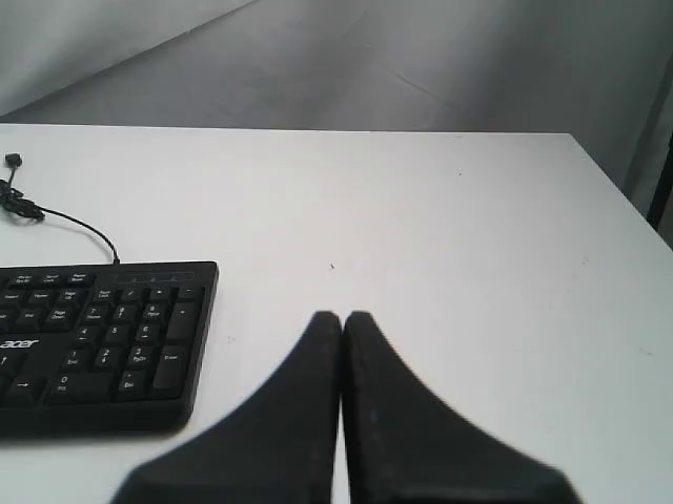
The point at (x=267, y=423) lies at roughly 7 centimeters from the camera.
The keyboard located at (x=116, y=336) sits 33 centimeters from the camera.
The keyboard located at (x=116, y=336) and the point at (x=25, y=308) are 7 centimeters apart.
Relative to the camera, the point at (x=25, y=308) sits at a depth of 35 centimeters.
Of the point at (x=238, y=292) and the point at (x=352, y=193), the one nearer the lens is the point at (x=238, y=292).
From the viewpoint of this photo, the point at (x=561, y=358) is 35 centimeters away.
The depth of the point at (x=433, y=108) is 88 centimeters.
